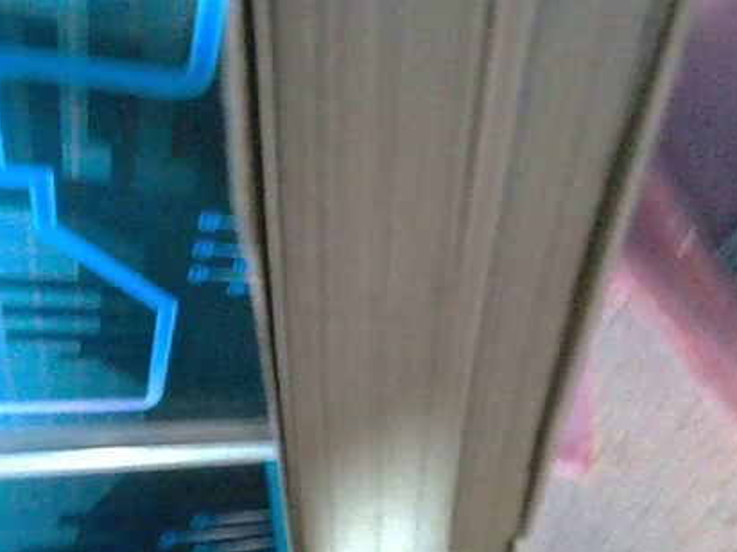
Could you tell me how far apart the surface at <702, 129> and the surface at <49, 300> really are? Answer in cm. 60.2 cm
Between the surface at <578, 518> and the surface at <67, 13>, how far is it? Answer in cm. 40.9 cm
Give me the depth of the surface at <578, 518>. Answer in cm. 32.4 cm
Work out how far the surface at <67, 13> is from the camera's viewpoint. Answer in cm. 43.7 cm
